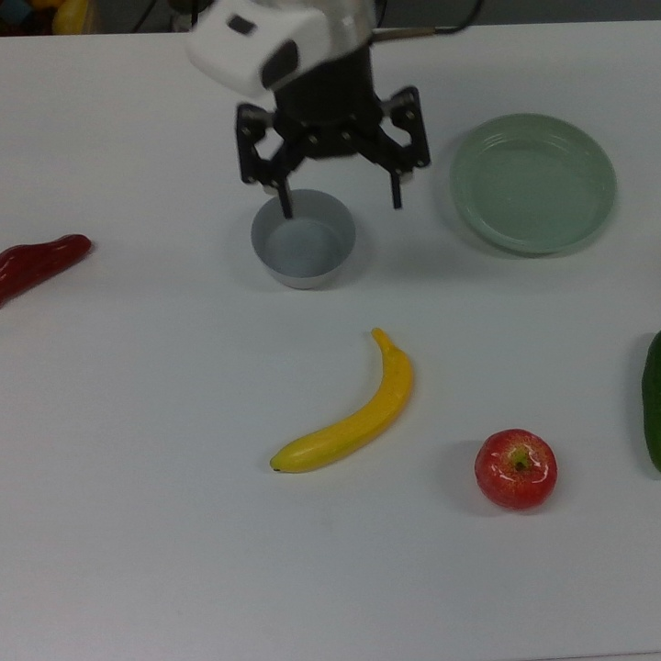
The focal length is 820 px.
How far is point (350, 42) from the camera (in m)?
0.537
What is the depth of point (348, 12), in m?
0.520
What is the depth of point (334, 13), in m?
0.514
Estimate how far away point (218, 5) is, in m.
0.528
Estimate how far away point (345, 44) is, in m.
0.535
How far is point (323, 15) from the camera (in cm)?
51.0
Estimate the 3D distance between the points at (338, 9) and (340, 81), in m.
0.057
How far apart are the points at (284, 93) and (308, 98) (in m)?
0.019
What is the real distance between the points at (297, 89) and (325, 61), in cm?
2.7
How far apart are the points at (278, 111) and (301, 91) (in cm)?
5.0
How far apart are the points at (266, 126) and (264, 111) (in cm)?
1.1
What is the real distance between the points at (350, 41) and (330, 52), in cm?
1.5
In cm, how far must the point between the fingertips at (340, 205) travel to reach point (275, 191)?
5.7
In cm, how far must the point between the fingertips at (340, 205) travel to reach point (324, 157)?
6.1
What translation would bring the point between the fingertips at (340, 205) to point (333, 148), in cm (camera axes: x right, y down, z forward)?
-0.3, -3.5, -6.3
